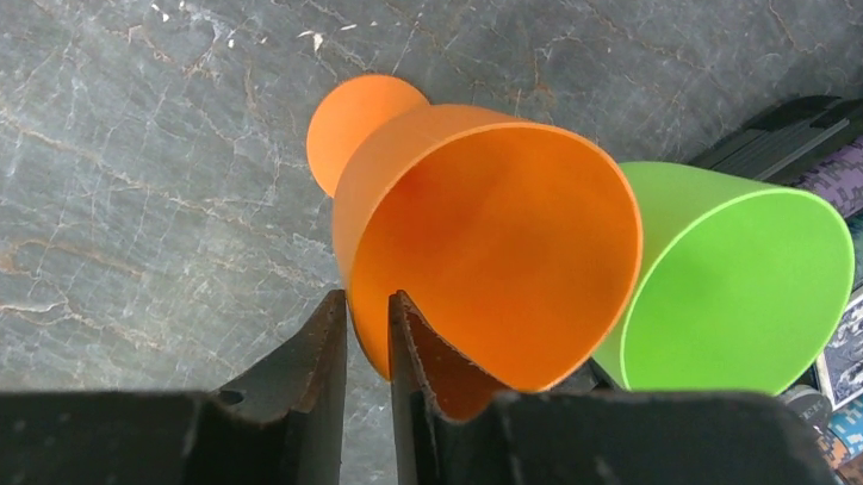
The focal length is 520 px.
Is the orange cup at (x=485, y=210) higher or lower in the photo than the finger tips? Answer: higher
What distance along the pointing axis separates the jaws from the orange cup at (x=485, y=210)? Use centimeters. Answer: 5 centimeters
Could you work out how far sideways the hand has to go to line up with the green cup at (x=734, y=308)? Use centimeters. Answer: 14 centimeters right
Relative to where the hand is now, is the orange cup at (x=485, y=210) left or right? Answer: right
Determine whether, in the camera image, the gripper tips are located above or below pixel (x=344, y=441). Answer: above
